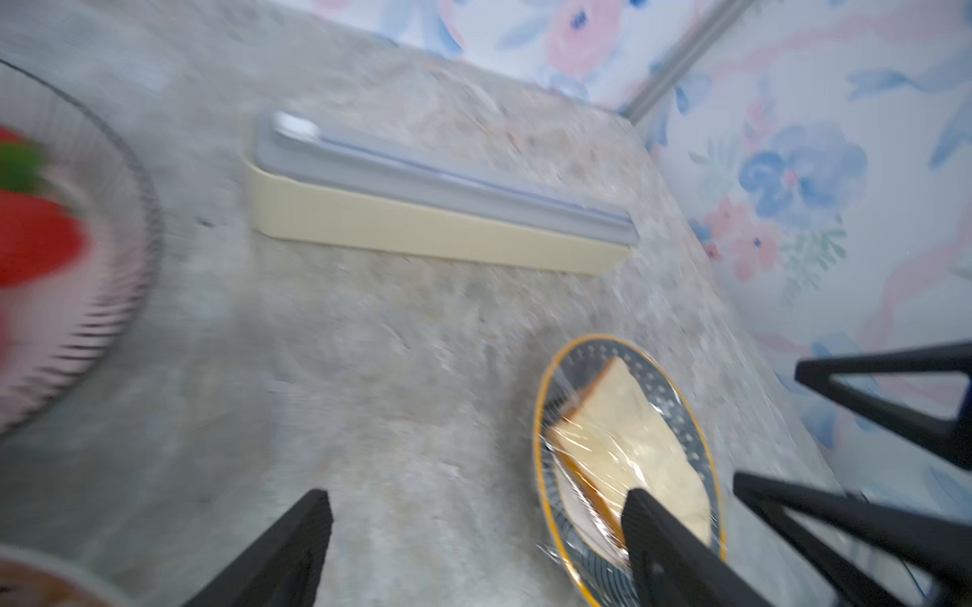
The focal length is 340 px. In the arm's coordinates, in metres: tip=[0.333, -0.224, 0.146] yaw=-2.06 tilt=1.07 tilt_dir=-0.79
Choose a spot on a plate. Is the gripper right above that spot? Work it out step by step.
Plate: pixel (684, 420)
Where the gripper would land: (371, 510)
Offset right in the image ≈ 0.280 m
Offset up in the image ≈ 0.071 m
Image right, in the arm's axes = (cos(yaw), sin(yaw)) = (cos(-2.06), sin(-2.06)) = (-0.470, -0.883)
Image up, in the arm's axes = (-sin(yaw), cos(yaw)) = (0.883, -0.470)
Move = offset right × image right + offset up × image up = 0.280 × (-0.470, -0.883) + 0.071 × (0.883, -0.470) = (-0.069, -0.281) m
New position = tip + move = (0.333, -0.224) + (-0.069, -0.281) = (0.264, -0.505) m
Distance to move = √((-0.069)² + (-0.281)²) = 0.289 m
Lined up (within 0.02 m)? 0.289 ≥ 0.02, so no
